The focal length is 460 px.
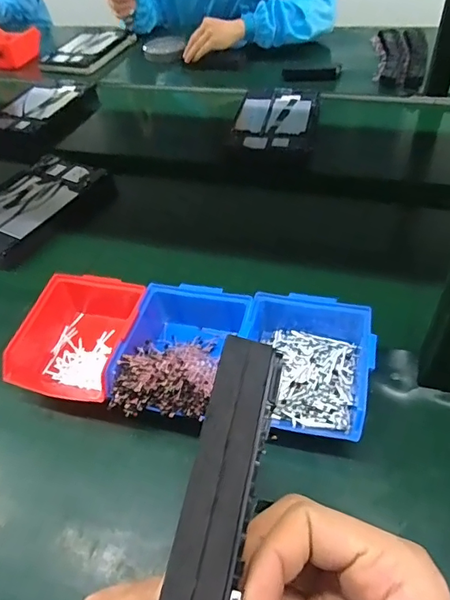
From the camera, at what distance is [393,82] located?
37.53 inches

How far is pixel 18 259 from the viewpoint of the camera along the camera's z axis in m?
0.653

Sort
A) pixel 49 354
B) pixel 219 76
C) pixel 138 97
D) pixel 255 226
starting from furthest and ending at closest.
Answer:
pixel 138 97 → pixel 219 76 → pixel 255 226 → pixel 49 354

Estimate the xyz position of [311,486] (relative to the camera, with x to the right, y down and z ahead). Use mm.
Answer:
(79, 169, 417)

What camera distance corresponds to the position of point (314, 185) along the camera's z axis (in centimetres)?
80.5

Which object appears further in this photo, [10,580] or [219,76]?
[219,76]

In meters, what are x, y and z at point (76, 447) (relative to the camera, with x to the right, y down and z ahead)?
(-0.148, 0.146, 0.457)

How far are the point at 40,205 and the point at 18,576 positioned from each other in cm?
52.8

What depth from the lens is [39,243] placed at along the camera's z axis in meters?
0.697

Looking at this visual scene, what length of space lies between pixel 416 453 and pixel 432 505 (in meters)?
0.047

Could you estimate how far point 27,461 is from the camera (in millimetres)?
456

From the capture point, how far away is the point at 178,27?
1.322 meters

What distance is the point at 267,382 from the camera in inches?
7.57

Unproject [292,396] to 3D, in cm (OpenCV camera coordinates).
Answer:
(6.8, 9.6, 45.8)

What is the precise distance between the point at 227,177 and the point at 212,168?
0.032 meters

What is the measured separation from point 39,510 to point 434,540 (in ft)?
1.134

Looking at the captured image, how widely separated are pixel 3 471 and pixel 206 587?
372 millimetres

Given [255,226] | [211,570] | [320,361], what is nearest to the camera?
[211,570]

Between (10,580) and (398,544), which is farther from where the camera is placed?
(10,580)

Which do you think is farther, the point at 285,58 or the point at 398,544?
the point at 285,58

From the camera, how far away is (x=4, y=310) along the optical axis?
0.569 m

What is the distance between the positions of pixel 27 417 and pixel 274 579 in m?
0.392

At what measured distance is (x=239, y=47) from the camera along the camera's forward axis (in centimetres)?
112.4
